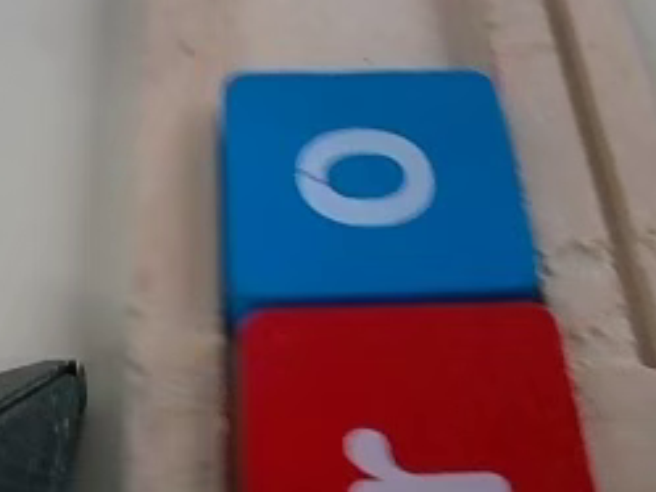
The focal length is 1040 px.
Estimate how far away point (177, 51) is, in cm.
12.1
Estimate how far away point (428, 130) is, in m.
0.108
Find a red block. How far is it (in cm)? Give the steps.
Pixel: (412, 480)
Opposite edges: (235, 481), (585, 468)
Size in the image = sqrt((585 - 235)^2 + (481 - 468)^2) = 350 px
Real size ≈ 3.0 cm
Depth = focal length * real size / size in the image = 1040 * 3.0 / 350 = 8.9 cm
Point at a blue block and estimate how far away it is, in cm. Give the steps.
Pixel: (372, 190)
Opposite edges: (222, 198), (513, 175)
Size in the image = sqrt((513 - 222)^2 + (198 - 175)^2) = 292 px
Real size ≈ 2.9 cm
Depth = focal length * real size / size in the image = 1040 * 2.9 / 292 = 10.3 cm
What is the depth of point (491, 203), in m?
0.103
